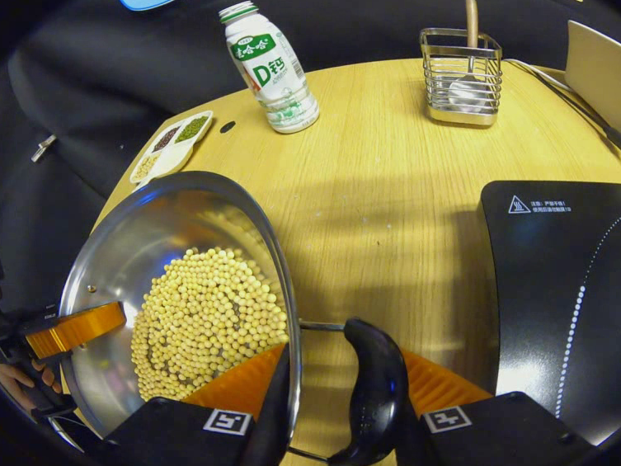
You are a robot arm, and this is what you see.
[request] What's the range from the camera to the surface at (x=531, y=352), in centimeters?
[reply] 7.5 cm.
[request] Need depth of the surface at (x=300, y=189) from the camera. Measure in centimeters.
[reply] Its depth is about 24.3 cm.
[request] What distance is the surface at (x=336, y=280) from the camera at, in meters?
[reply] That's 0.182 m.
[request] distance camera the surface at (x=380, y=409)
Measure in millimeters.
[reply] About 69 mm.
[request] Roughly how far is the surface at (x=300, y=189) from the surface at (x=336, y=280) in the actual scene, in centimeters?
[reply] Approximately 10.7 cm.
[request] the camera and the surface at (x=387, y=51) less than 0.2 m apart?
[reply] no
